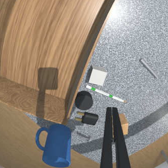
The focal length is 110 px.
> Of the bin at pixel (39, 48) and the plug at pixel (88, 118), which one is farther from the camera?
The plug.
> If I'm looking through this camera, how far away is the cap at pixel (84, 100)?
Approx. 10.2 in.
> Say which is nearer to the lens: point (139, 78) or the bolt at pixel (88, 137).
Point (139, 78).
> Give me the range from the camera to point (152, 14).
Approx. 7.5 in.
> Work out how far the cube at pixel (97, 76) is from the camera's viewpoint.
Approx. 8.8 in.
